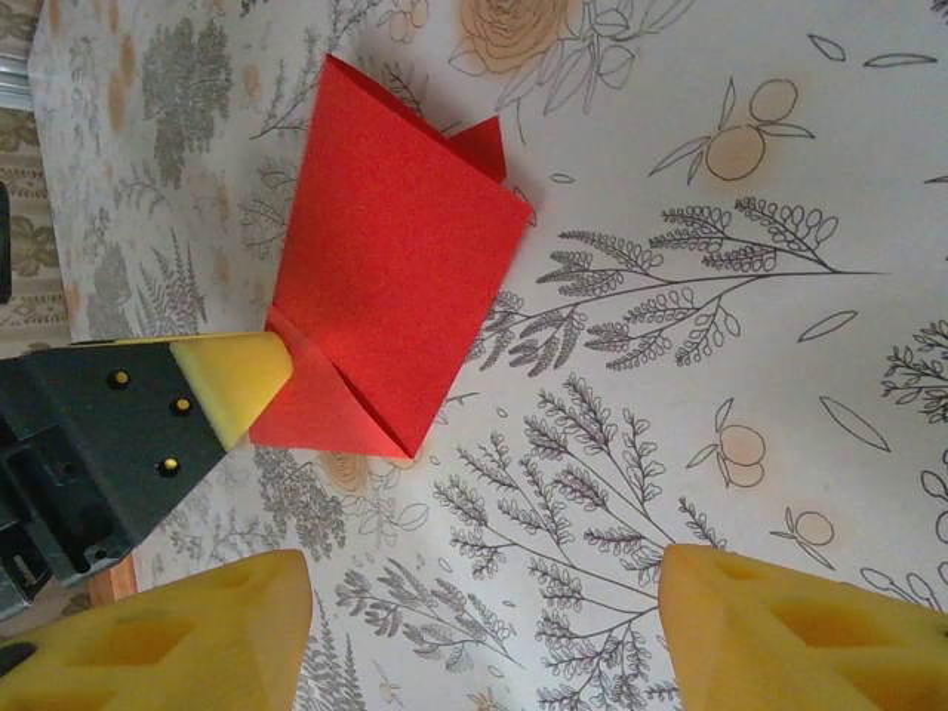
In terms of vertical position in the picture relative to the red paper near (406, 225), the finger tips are further down.
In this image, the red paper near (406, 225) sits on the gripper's left.
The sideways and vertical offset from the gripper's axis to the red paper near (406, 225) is 0.9in left and 1.3in up.
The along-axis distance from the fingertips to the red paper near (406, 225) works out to 4.3in.
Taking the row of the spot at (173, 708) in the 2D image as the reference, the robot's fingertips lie above it.
